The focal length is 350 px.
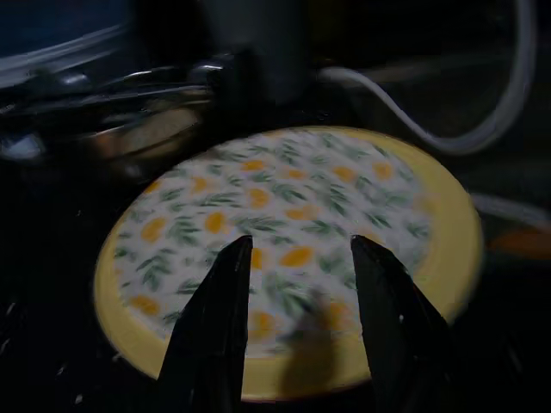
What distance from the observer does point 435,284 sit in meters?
0.154

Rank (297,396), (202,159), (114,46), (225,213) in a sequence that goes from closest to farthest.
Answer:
(297,396) → (225,213) → (202,159) → (114,46)

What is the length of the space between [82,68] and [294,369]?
15.94 inches

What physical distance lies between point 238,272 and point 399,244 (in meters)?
0.113

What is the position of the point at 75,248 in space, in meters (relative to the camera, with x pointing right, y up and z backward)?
(-0.160, -0.033, -0.273)

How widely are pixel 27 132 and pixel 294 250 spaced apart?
0.255 meters

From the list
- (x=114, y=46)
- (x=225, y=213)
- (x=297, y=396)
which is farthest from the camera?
(x=114, y=46)

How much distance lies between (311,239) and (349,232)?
21 millimetres

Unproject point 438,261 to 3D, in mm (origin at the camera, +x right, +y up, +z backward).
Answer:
(77, -25, -162)

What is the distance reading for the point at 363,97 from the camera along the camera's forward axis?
47.5 cm

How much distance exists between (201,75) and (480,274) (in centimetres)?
29.0

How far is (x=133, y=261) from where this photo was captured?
208 mm

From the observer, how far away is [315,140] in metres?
0.279

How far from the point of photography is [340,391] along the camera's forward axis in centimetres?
13.0

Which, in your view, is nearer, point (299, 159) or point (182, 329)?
point (182, 329)

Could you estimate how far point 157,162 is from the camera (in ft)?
0.945

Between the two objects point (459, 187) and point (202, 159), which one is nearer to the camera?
point (459, 187)

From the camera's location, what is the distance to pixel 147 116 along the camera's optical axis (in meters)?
0.269

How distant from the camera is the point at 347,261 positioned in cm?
17.4

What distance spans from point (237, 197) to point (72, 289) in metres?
0.130

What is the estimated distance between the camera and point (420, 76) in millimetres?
492

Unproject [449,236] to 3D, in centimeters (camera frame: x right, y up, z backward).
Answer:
(8.8, -1.4, -17.3)

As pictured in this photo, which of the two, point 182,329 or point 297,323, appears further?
point 297,323
